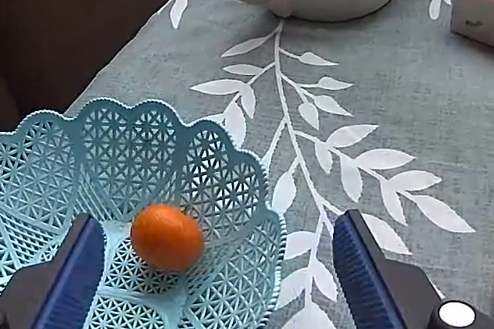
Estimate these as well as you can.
Would cropping away the left half of this picture keep the smooth orange fruit at (168, 239) in view? -> no
If the image were mistakenly rotated 180 degrees, which side of centre would the smooth orange fruit at (168, 239) land on, left or right? -> right
